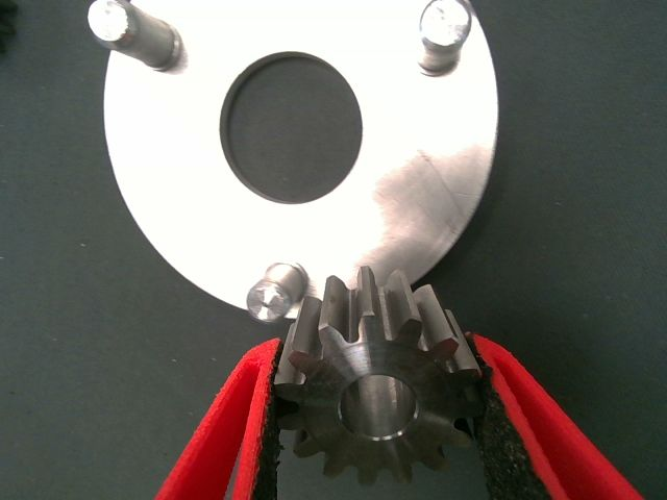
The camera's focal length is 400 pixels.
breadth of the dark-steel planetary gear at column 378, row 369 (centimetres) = 3.9
